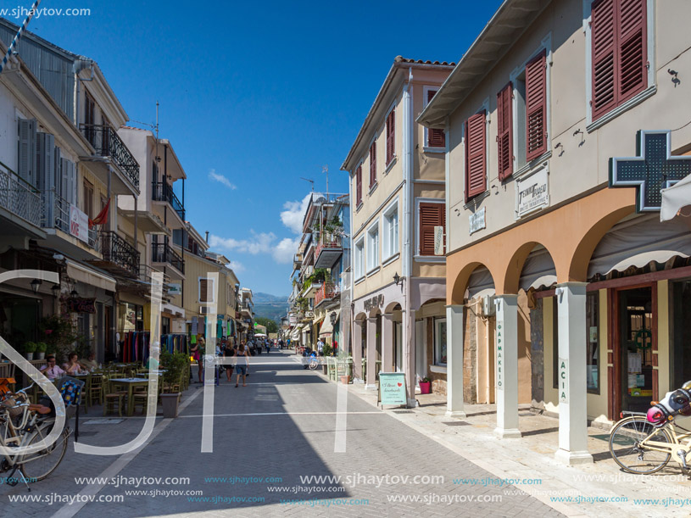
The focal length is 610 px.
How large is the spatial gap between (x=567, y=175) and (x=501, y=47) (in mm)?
3588

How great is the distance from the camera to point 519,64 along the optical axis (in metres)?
10.9

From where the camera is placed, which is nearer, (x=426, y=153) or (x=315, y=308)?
(x=426, y=153)

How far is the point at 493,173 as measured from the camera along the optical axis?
1202cm

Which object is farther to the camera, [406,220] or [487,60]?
[406,220]

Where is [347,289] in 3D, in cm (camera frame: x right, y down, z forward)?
(9, 156, 3125)

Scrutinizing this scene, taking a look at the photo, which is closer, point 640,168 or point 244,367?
point 640,168

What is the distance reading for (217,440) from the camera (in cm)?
1132

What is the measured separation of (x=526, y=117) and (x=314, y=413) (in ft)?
28.8

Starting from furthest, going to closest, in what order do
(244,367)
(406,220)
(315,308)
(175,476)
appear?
(315,308) → (244,367) → (406,220) → (175,476)

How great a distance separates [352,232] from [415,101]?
34.1 feet

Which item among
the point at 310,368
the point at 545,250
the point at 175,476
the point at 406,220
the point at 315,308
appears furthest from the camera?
the point at 315,308

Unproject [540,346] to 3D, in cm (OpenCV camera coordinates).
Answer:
(477, 214, 1491)

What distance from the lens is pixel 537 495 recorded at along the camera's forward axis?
7418mm

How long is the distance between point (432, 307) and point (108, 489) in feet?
46.8

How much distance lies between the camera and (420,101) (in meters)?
17.8

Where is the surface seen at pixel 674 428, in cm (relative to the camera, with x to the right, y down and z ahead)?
(492, 254, 909)

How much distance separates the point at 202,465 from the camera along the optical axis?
29.7ft

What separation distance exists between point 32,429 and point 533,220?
8036mm

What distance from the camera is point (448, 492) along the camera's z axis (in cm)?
760

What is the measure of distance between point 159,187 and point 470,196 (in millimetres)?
23862

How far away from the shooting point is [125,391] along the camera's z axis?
15.1 m

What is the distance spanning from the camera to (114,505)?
6919 millimetres
